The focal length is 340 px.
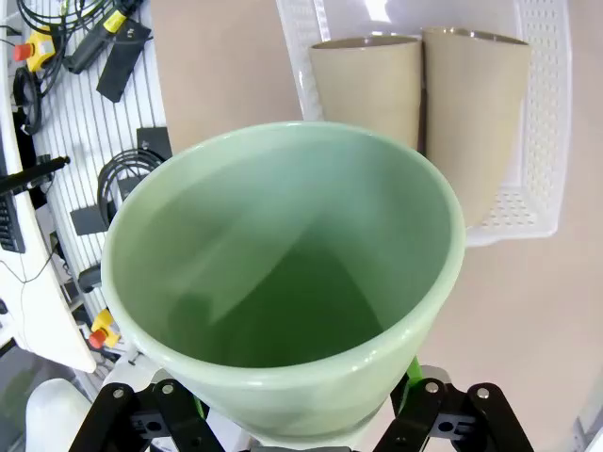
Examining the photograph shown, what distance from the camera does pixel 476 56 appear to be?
0.586ft

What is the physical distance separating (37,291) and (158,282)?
941mm

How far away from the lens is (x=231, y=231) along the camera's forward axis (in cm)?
12.3

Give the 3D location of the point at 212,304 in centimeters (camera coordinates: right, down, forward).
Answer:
(-3.5, 2.6, 12.5)

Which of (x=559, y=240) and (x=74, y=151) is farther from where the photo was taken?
(x=74, y=151)

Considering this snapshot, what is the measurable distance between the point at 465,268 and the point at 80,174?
2.395 feet

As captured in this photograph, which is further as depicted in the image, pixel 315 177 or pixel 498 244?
pixel 498 244

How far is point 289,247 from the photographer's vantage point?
13.4cm

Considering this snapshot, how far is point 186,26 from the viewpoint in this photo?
320 millimetres

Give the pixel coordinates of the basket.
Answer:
(539, 56)

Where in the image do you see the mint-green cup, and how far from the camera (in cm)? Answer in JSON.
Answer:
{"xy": [282, 282], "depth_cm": 14.1}

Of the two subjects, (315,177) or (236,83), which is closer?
(315,177)

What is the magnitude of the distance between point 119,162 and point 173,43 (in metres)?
0.30

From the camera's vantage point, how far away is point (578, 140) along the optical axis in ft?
0.88

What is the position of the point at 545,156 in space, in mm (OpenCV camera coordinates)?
(213, -71, 242)

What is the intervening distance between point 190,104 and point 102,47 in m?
0.33

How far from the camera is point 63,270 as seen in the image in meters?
0.73

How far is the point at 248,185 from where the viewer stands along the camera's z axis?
118 mm

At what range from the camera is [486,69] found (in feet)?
0.60
